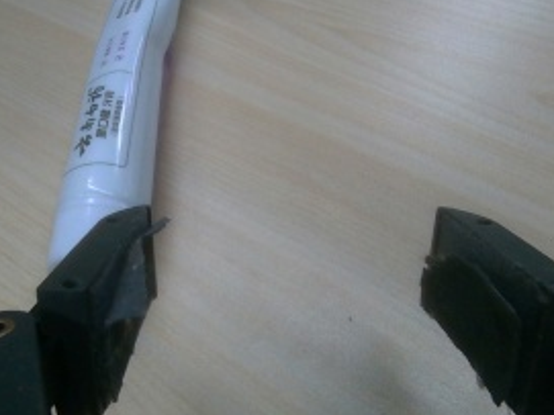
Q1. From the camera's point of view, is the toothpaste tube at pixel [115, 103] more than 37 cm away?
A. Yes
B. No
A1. B

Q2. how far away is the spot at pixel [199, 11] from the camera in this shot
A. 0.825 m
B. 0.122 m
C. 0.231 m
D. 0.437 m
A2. C

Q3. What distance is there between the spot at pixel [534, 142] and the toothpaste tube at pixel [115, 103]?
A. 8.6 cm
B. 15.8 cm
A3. B

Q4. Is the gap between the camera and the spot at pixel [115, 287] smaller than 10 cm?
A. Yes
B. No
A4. A

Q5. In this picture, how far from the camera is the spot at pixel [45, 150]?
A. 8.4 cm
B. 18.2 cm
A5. B

